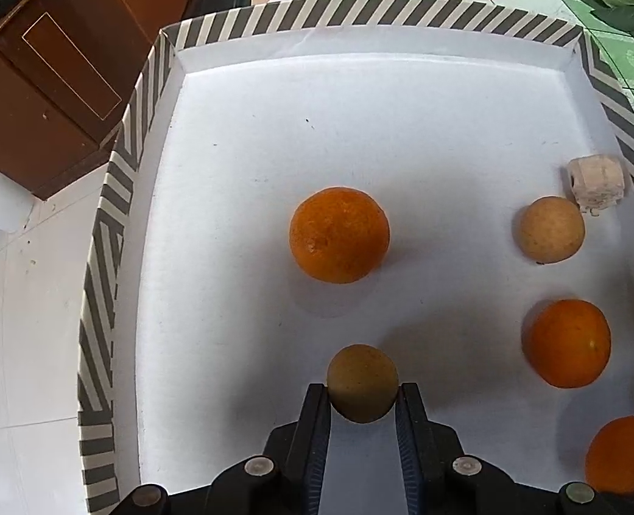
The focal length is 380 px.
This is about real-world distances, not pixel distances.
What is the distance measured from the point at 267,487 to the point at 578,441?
121mm

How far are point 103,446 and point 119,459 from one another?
11mm

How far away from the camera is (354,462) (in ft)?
0.39

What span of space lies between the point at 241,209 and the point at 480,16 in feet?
0.49

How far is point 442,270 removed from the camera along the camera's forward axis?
13.7cm

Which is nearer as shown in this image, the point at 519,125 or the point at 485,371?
the point at 485,371

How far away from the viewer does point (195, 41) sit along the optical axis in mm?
166

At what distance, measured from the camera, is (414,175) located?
151 millimetres

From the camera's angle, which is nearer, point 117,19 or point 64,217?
point 117,19

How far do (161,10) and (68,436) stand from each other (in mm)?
1352

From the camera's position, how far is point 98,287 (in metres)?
0.12

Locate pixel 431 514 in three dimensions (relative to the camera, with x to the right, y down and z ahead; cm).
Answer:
(2.2, 5.2, 6.1)

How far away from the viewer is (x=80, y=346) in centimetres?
10.4

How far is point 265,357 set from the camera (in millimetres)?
134

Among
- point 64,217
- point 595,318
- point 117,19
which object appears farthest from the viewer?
point 64,217

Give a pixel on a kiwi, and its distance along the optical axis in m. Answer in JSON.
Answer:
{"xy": [363, 383], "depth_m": 0.106}

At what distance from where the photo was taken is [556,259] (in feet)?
0.39

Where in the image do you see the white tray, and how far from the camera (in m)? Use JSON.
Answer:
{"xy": [380, 99], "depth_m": 0.167}

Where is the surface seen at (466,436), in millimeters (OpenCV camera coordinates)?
(53, 64, 115)
